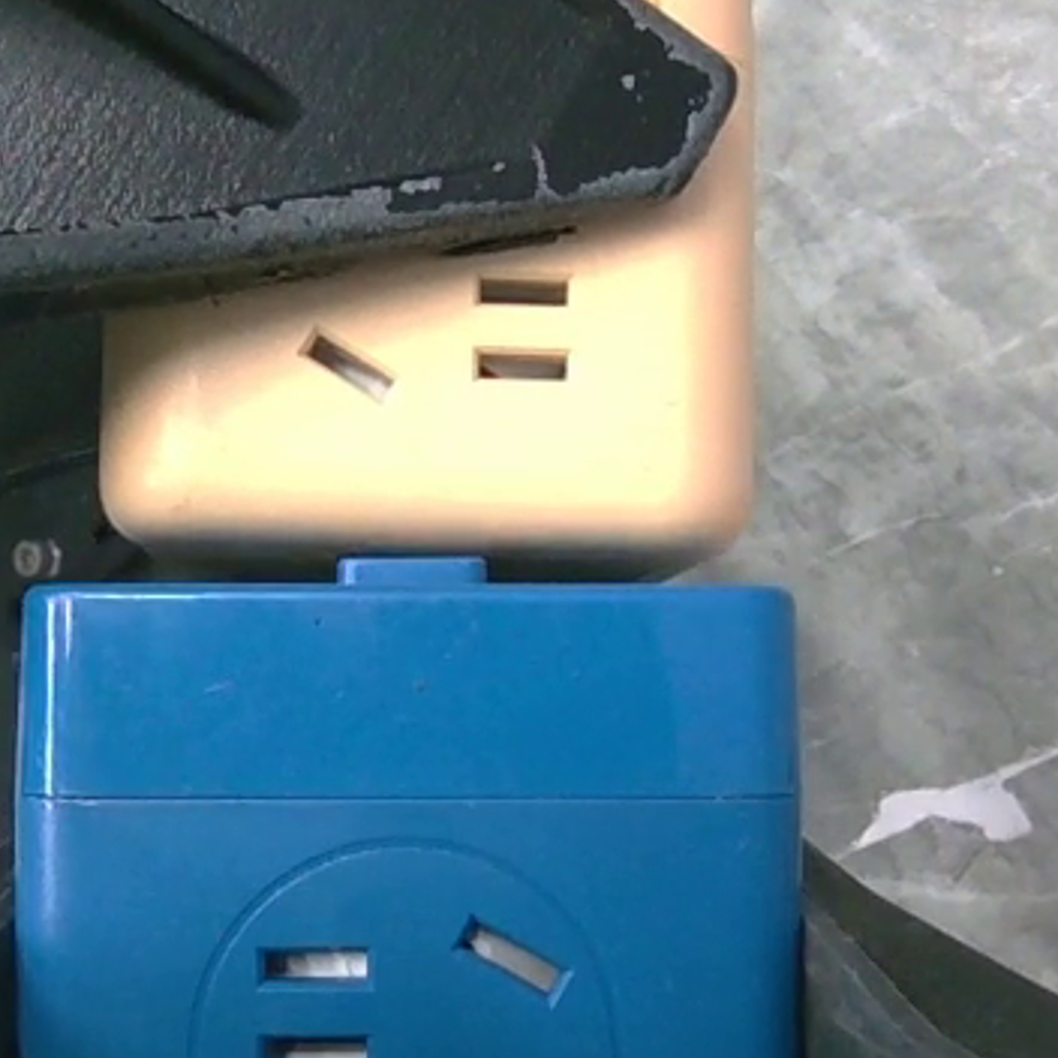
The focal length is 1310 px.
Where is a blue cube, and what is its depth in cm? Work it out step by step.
Location: (407, 846)
Endpoints: (22, 966), (798, 966)
Size in pixels = 798 - 22 = 776 px
Physical size ≈ 5.6 cm
Distance from the camera = focal length × physical size / size in pixels = 1310 × 5.6 / 776 = 9.5 cm
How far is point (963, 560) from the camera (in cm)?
24.1
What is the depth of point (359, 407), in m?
0.102
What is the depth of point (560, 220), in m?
0.104
